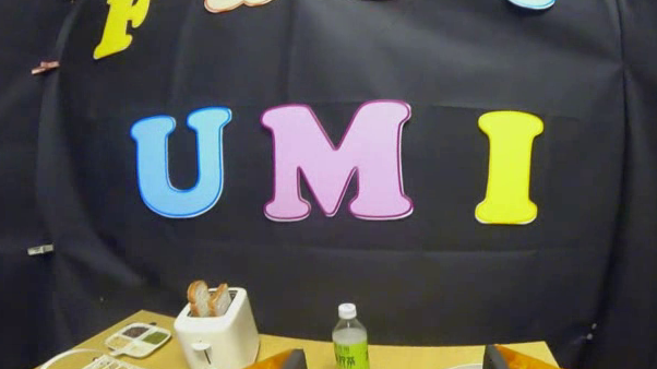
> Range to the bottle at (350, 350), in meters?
0.527 m
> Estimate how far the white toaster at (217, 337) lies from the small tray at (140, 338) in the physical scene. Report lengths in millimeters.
348 mm
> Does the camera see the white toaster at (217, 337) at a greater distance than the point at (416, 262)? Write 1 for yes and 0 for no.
0
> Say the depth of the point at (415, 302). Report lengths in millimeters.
801 mm
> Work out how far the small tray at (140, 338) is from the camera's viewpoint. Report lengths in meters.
0.724 m
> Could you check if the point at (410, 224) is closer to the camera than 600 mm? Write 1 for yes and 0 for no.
0
